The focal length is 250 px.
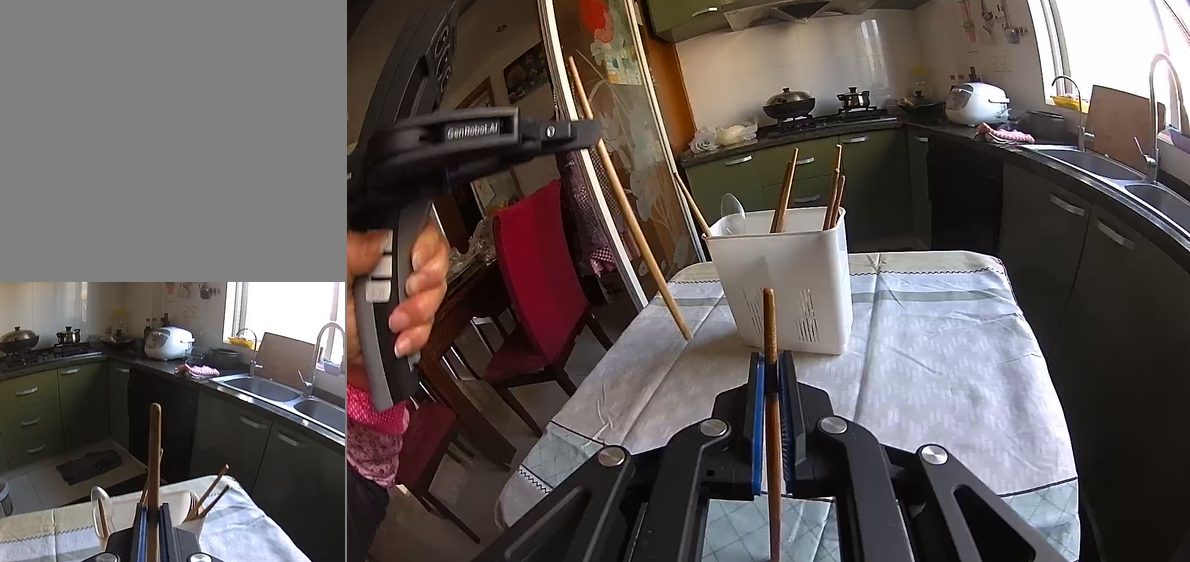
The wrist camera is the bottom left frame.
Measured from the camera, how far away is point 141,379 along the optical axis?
1520 millimetres

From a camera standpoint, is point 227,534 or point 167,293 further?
point 167,293

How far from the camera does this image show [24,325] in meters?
1.690

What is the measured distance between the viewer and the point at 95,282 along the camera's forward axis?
197.0 centimetres

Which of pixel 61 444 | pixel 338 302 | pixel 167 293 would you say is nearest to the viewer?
pixel 338 302

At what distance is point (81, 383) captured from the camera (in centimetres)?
169.6

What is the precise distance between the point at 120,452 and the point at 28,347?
1094 mm

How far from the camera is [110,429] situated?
202.4 cm

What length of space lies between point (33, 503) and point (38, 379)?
0.817 m

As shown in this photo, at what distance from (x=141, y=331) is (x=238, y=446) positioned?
57.93 inches

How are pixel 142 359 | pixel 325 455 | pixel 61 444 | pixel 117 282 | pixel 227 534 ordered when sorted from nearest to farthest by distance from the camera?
pixel 227 534 < pixel 325 455 < pixel 142 359 < pixel 61 444 < pixel 117 282

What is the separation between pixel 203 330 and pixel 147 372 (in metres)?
0.626

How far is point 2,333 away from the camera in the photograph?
62.24 inches

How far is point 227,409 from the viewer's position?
3.572ft

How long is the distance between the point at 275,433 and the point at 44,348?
6.174 feet

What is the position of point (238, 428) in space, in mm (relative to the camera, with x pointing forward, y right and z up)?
(1067, 288, -24)

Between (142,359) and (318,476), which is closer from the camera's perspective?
(318,476)

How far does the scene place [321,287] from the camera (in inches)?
45.43

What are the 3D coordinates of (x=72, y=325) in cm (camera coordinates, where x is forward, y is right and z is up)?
(198.0, -85.8, 87.6)

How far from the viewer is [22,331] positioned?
145.0cm

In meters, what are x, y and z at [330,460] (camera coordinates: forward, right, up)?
(0.765, 0.570, -0.121)

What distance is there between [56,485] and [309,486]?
1.537 m

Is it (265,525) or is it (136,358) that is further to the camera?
(136,358)
